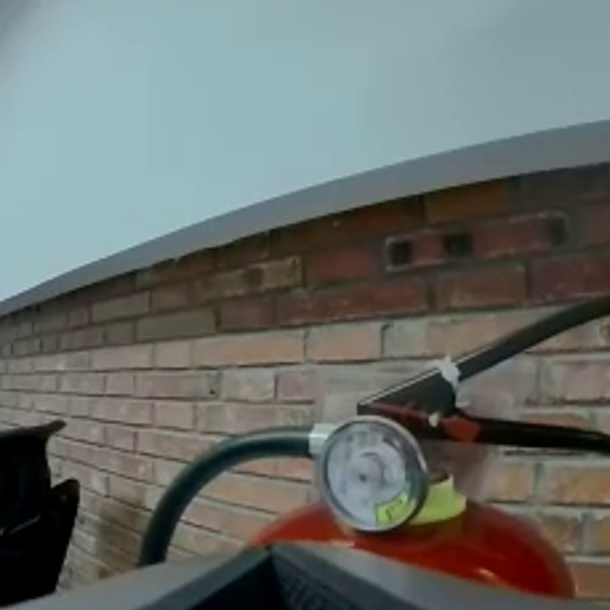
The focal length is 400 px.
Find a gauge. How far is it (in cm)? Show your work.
Location: (371, 472)
Endpoints: (372, 416), (372, 531)
Apparent size = 531 - 416 = 115 px
Physical size ≈ 3.8 cm
Distance from the camera = focal length * physical size / apparent size = 400 * 3.8 / 115 = 13.2 cm
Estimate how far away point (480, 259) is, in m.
0.46
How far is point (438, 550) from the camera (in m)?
0.13
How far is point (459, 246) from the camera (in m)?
0.48
